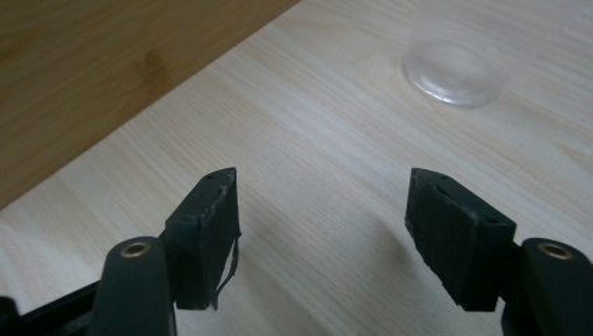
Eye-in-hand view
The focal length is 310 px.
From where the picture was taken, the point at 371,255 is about 107 mm away.
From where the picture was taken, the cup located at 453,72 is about 128 mm away.
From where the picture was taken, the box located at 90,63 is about 112 mm away.
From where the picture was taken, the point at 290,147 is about 132 mm away.
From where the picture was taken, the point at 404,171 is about 124 mm away.
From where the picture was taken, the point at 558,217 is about 113 mm away.
